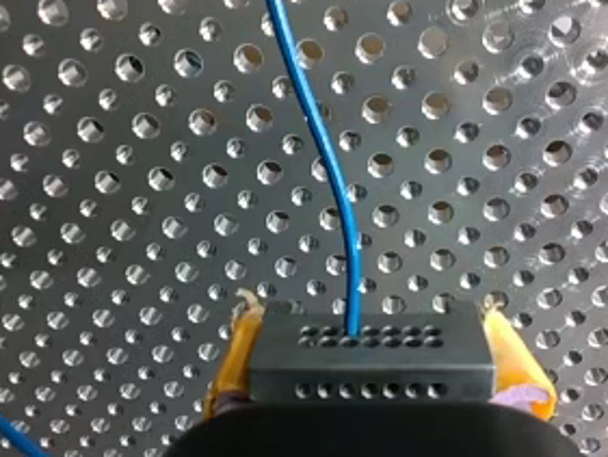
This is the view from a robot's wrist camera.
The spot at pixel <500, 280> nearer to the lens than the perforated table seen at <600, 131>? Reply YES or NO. NO.
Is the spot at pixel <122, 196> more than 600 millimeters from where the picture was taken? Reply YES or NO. NO.
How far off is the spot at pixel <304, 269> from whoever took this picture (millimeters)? Depth: 253 millimeters.
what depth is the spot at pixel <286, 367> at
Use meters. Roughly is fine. It's 0.11 meters away.
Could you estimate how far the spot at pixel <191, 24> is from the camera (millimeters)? It's roughly 214 millimeters from the lens.
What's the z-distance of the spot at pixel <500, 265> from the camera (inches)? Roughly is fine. Its depth is about 10 inches.
